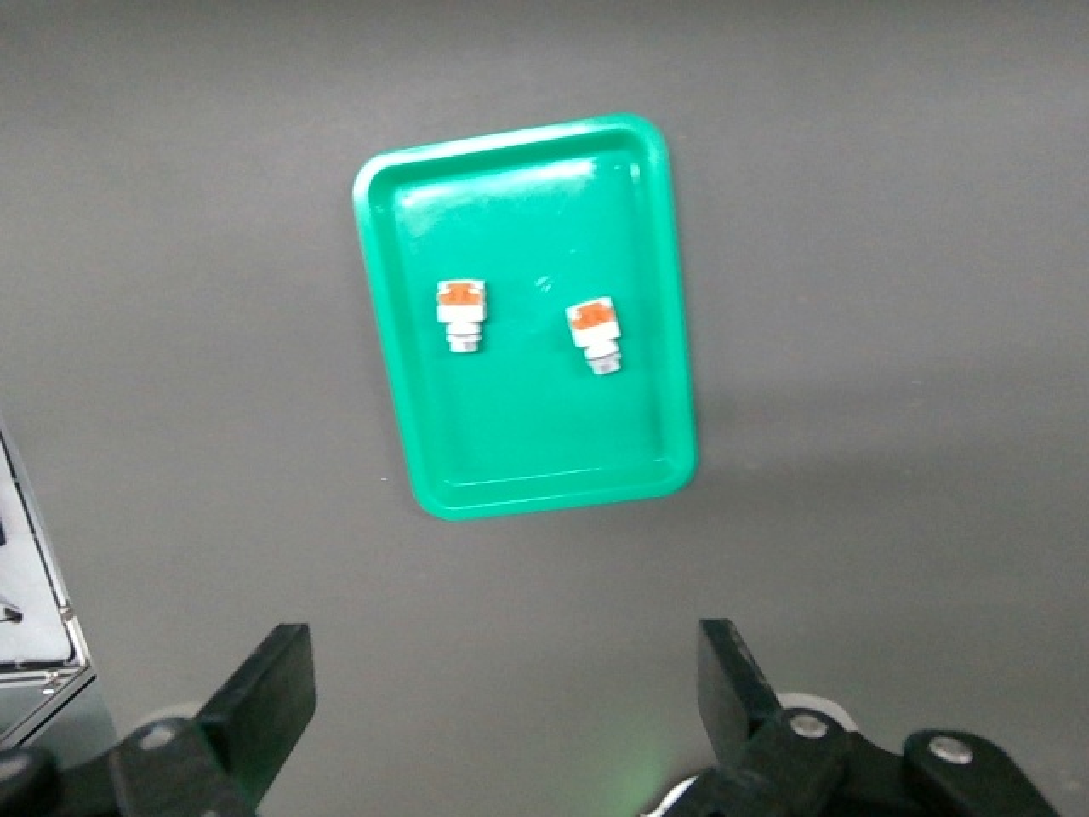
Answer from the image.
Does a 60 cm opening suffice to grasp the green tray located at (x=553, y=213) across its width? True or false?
True

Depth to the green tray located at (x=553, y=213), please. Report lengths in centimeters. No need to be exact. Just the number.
58

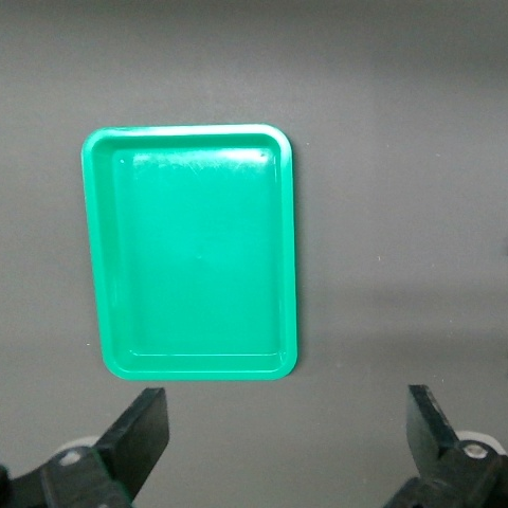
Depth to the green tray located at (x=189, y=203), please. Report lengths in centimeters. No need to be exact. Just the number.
54

